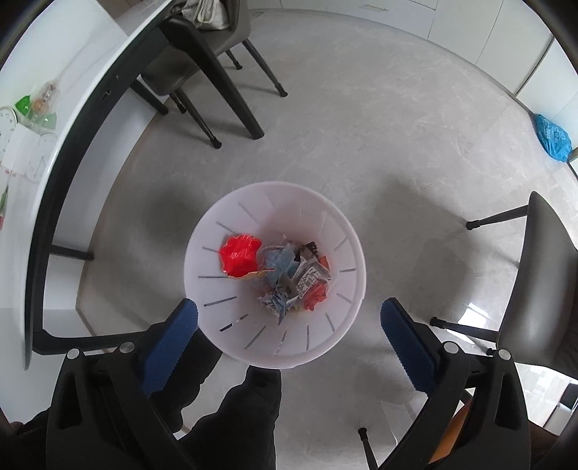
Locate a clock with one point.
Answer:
[7,123]

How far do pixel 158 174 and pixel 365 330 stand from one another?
1.204 meters

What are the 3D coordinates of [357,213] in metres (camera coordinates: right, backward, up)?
(0.261, -0.803, 0.095)

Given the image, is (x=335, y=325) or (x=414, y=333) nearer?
(x=414, y=333)

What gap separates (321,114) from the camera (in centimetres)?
89.8

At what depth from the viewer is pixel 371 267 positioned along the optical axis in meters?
0.765

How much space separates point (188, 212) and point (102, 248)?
0.718m

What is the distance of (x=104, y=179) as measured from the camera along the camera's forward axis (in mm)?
994

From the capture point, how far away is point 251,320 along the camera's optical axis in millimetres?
386

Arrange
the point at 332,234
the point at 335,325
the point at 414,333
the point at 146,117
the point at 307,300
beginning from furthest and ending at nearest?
the point at 146,117
the point at 307,300
the point at 332,234
the point at 335,325
the point at 414,333

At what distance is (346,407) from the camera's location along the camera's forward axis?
0.687m

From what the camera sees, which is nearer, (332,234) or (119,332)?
(332,234)

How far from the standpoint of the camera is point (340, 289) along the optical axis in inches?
13.63

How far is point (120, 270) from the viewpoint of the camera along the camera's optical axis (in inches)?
37.72

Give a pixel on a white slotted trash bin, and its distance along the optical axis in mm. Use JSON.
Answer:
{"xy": [231, 202], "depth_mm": 316}

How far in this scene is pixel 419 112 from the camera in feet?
2.705

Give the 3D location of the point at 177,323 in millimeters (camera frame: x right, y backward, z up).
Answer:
(-54, -94, -41)

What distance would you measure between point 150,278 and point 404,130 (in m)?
1.366

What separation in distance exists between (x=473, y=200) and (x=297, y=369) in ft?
3.368
